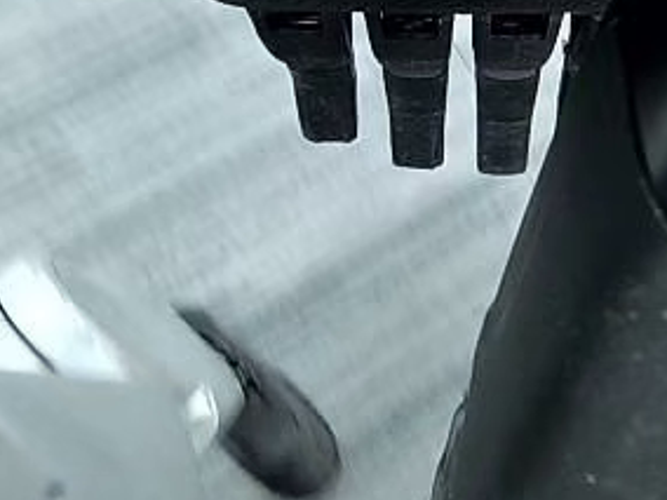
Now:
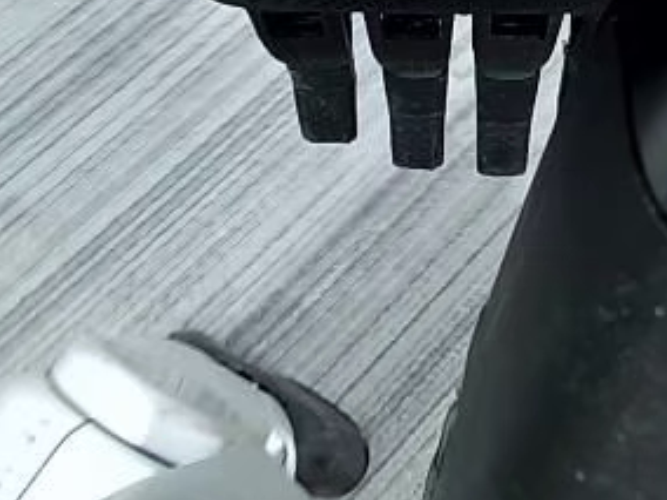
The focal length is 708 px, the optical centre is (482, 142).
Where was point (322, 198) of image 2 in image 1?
[340, 231]
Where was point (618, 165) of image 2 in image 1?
on the gripper
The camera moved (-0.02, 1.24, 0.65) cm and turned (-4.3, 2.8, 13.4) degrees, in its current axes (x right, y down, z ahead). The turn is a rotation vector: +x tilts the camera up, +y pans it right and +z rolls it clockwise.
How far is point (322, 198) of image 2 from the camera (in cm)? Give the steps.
Match in image 1: (340, 231)
Lens distortion: small
With the camera's turn undone = (340, 231) rotated by (4.3, -2.8, -13.4) degrees = (324, 213)
Parallax in y = 213 - 198 = 15 px
Pixels from centre = 213 - 142 = 71 px
Depth = (focal length * move down - pixels from centre * move ahead) / parallax = (708 * 1.24 - 71 * 0.65) / 15 = (877.92 - 46.15) / 15 = 831.77 / 15 = 55.5 cm
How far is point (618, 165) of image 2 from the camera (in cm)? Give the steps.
Match in image 1: it moves with the camera, so can't triangulate
Estimated depth ~ 6.1 cm
